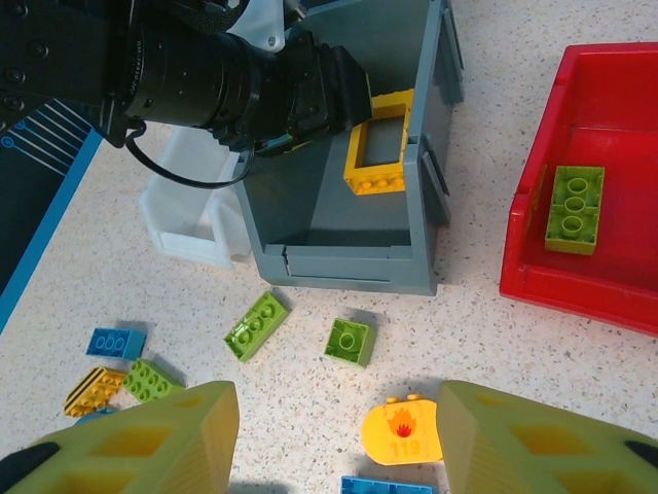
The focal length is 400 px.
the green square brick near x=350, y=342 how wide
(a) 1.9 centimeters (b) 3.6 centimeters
(b)
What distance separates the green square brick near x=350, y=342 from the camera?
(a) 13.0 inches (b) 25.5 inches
(a)
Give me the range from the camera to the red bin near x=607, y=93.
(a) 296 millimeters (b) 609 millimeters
(a)
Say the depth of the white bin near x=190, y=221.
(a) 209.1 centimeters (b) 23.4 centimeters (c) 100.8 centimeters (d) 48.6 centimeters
(d)
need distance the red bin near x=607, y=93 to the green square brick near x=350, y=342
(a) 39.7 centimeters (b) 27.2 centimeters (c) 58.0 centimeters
(b)
